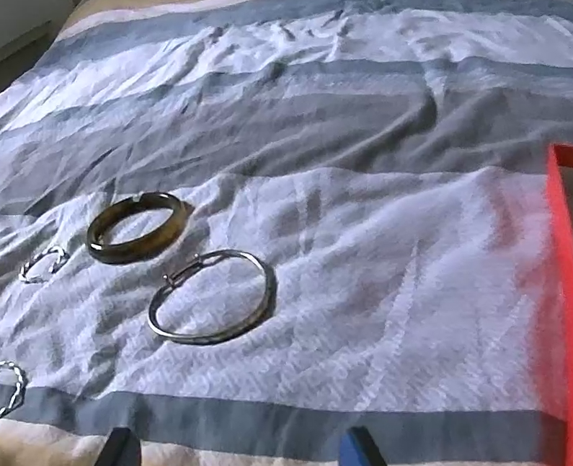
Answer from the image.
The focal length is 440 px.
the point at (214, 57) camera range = 60.9 cm
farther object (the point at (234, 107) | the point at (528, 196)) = the point at (234, 107)
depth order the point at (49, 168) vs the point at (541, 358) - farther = the point at (49, 168)
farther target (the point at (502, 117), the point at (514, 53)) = the point at (514, 53)
